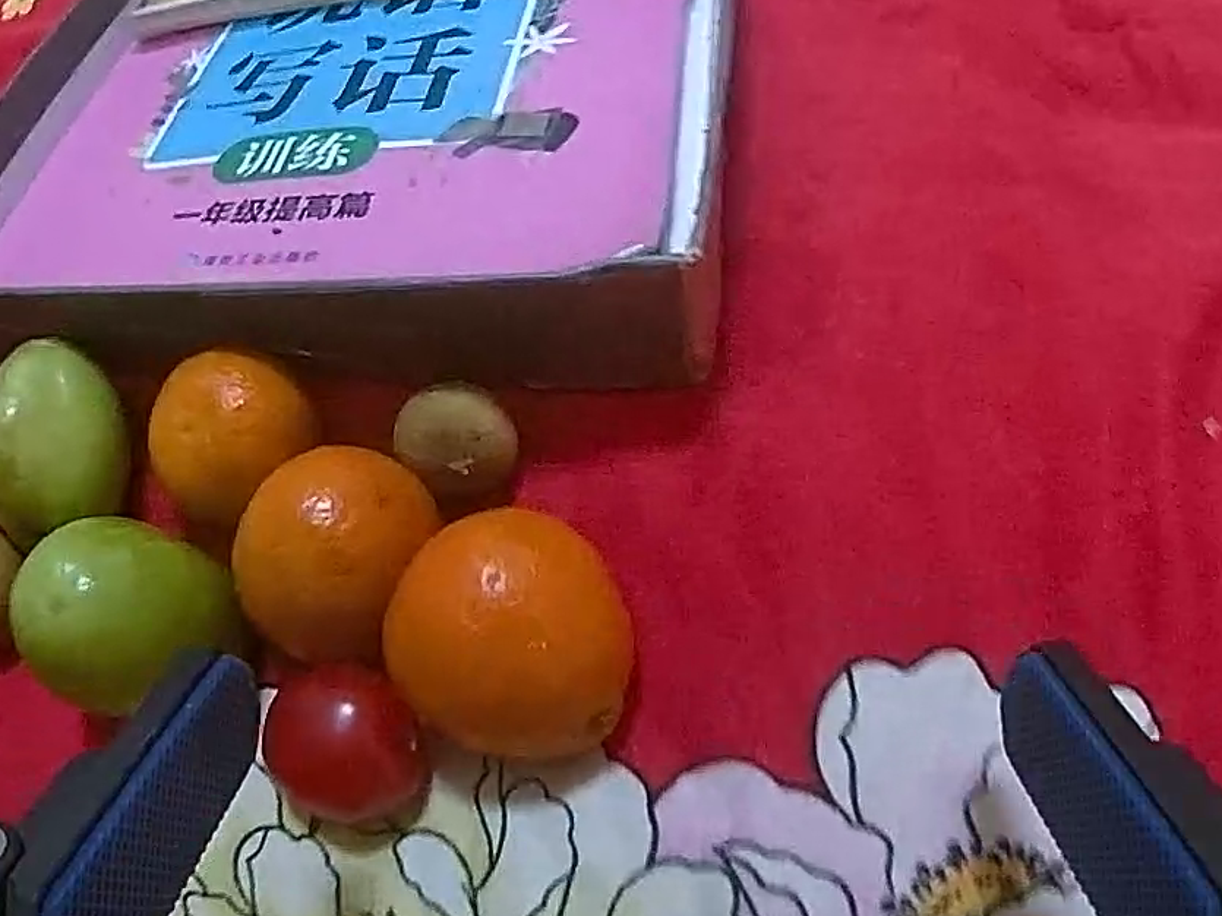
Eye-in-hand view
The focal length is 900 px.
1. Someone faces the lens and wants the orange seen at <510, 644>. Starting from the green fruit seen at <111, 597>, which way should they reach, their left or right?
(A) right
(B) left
(B) left
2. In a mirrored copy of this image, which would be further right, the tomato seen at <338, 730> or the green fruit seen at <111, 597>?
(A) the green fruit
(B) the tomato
(A) the green fruit
